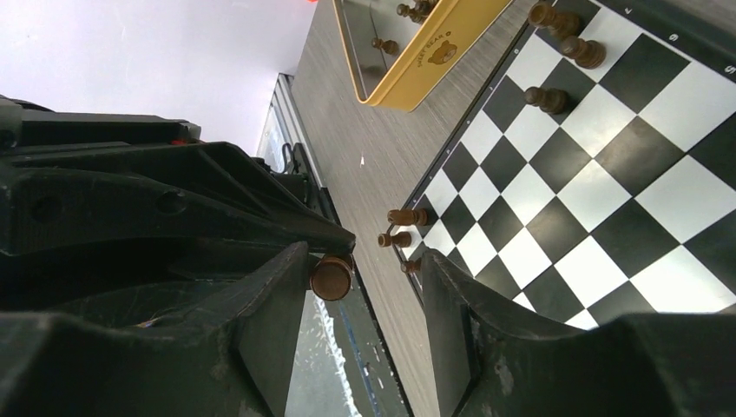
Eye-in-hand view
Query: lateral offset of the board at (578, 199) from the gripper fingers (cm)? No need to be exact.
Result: right by 13 cm
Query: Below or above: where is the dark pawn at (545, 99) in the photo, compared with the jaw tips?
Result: above
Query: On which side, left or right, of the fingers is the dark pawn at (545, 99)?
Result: right
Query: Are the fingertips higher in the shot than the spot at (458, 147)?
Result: nope
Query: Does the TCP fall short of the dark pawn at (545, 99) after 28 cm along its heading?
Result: nope
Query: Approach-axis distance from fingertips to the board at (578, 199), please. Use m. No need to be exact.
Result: approx. 0.07 m
